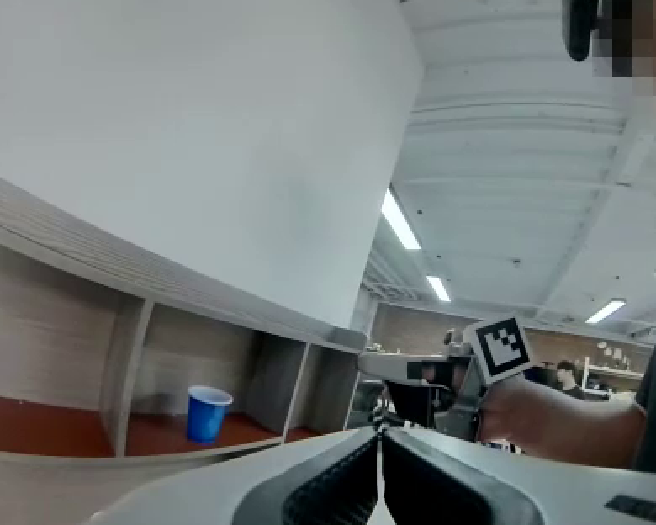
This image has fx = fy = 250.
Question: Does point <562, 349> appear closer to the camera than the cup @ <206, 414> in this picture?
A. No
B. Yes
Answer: A. No

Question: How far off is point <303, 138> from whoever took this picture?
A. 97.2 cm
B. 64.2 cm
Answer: B. 64.2 cm

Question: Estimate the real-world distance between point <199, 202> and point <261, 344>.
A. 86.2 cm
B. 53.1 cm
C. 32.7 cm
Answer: C. 32.7 cm

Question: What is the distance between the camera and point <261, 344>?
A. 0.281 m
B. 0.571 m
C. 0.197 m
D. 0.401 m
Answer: B. 0.571 m

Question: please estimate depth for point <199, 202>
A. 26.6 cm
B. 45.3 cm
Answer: B. 45.3 cm

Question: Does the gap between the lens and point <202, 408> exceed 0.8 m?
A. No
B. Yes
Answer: A. No

